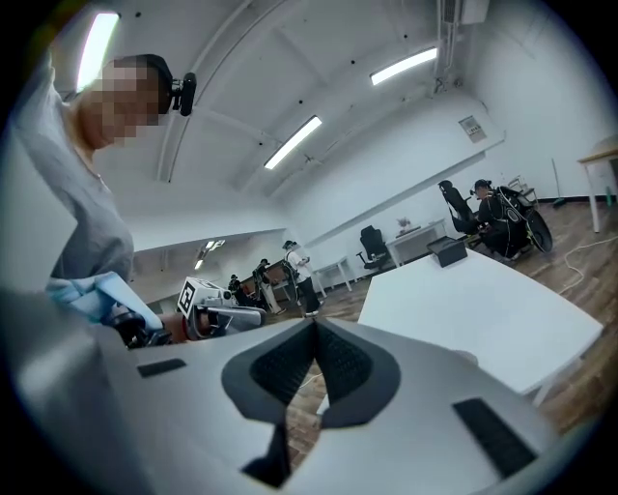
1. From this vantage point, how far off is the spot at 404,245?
9.2 ft
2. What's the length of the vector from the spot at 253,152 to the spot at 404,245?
12.0 ft
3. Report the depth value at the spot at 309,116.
7.0 ft
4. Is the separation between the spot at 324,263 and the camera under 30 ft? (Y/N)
Y
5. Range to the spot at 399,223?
8.4 ft
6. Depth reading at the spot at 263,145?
8.1 ft
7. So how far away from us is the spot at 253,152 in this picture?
8.3 ft
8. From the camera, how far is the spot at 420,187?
7.9 ft
